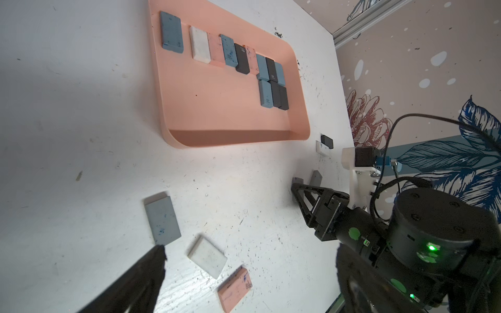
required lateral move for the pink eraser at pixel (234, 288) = left
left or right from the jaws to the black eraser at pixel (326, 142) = right
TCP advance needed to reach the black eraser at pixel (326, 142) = 35.2 cm
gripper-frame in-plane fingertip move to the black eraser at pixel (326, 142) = right: 19.8 cm, then down: 9.2 cm
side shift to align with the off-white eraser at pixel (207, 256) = left: 5.0 cm
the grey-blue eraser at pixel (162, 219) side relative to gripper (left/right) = left
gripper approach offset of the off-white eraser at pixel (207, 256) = 7.3 cm
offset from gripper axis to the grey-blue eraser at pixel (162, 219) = left: 9.1 cm, then down: 5.4 cm
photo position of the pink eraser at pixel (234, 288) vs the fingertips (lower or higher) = lower
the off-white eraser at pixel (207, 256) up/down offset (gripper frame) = down: 10.9 cm
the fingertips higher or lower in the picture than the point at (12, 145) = lower
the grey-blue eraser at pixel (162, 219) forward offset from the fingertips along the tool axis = 7.4 cm
